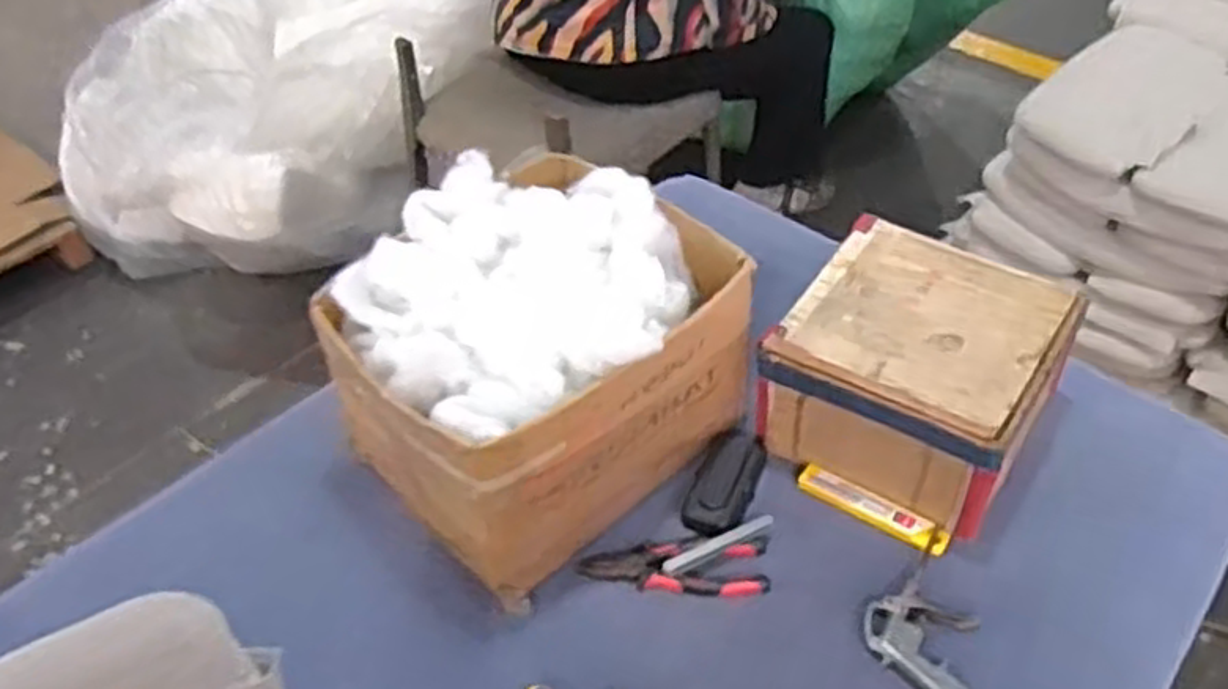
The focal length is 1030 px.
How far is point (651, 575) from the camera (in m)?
0.860
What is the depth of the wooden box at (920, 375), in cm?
92.9
